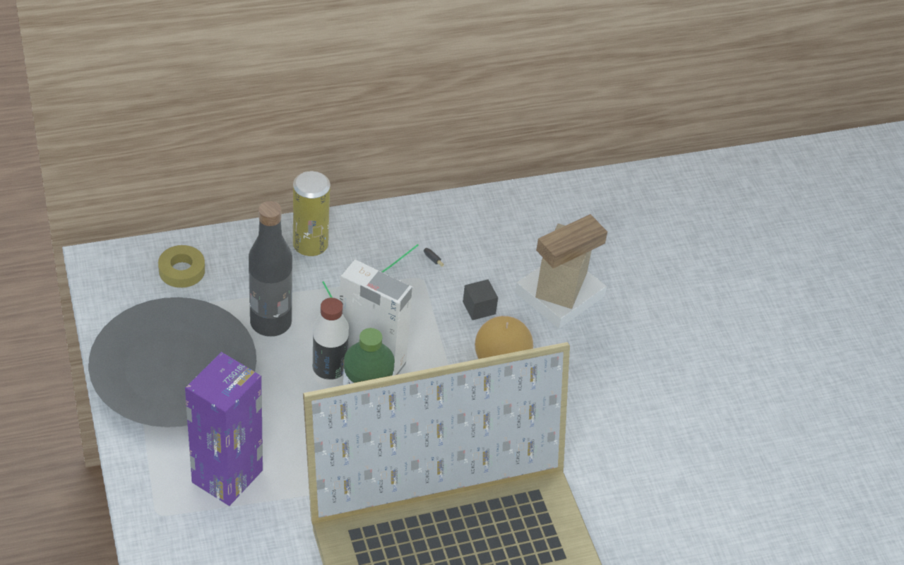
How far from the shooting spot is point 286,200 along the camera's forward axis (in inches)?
113.68

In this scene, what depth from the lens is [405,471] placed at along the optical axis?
7.289 ft

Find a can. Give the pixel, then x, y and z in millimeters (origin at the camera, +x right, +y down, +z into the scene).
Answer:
(311, 213), at (-203, -99, 2472)

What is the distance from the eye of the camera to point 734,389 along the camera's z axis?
2439 millimetres

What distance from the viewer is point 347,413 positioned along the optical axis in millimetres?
2137

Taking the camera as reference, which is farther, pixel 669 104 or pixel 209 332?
pixel 669 104

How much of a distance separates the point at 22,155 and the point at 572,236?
1.808 m

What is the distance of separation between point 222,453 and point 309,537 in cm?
16.7

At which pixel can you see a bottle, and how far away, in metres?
(270, 275), 2.342 metres

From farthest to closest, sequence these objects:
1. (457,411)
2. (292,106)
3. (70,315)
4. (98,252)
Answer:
(70,315), (292,106), (98,252), (457,411)

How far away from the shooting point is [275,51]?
263.5 cm

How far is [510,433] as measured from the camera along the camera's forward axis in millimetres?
2241

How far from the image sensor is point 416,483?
2.239m

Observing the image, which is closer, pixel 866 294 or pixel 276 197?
pixel 866 294

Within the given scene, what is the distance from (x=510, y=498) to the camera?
2271 millimetres

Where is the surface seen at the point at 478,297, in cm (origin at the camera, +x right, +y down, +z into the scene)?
(3.8, 2.2, 246.8)

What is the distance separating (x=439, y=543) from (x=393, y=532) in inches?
2.46

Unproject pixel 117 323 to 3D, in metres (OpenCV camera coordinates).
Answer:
(-0.471, 0.057, 2.413)

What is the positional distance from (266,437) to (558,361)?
422mm
